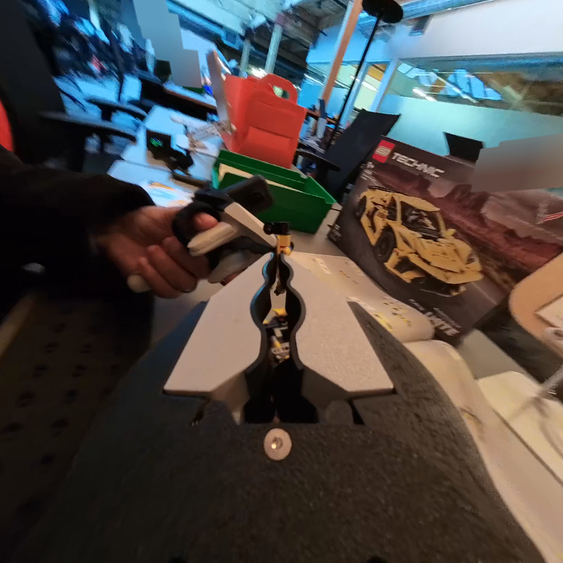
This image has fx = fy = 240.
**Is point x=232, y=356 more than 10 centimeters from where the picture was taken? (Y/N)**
N

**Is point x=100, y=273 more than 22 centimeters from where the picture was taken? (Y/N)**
Y

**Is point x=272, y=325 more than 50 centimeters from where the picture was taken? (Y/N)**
N

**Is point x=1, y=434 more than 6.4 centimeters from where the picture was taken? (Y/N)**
Y

